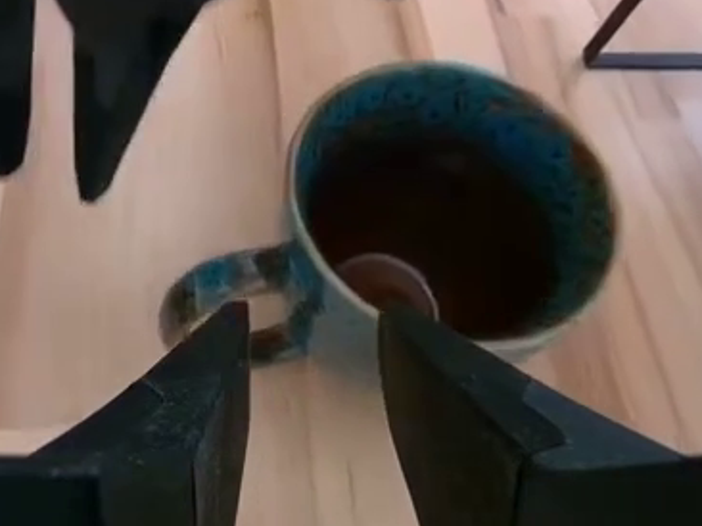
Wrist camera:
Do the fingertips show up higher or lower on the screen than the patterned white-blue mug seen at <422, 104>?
In the image, the fingertips appear lower than the patterned white-blue mug seen at <422, 104>.
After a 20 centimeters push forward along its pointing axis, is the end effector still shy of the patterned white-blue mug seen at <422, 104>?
No
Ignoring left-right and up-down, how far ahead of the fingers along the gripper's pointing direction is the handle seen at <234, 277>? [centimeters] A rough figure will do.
It's 7 centimeters.
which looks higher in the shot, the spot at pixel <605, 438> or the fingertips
The fingertips are higher in the shot.
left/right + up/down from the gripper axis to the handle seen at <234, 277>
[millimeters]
Shift 19 millimeters to the left and 23 millimeters down.
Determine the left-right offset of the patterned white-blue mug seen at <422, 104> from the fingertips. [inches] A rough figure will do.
Around 2 inches to the right.
